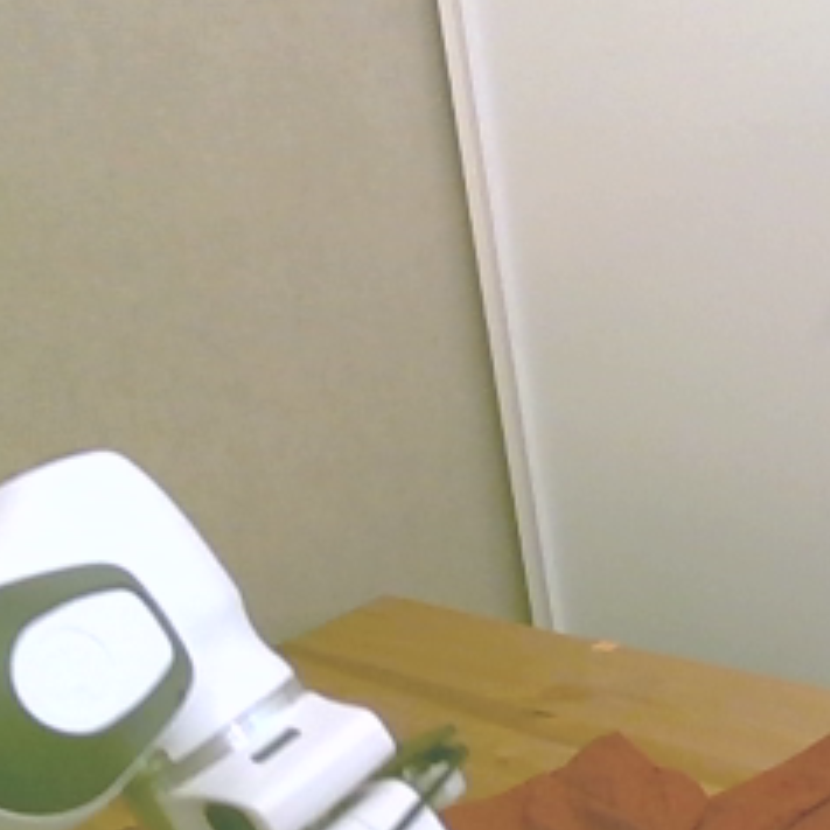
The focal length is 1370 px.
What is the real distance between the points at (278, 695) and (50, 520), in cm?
11.4
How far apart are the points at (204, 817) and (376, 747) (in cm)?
7.3
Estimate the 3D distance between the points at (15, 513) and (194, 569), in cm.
7.2
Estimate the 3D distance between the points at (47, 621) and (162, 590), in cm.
7.0
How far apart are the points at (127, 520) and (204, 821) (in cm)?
12.3
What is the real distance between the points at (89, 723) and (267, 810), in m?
0.073
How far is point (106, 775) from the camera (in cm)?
48.0
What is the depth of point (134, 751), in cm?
49.2
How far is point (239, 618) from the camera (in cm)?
57.3
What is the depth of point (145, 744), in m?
0.498
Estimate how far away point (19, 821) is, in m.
0.463
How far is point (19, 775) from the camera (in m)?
0.456
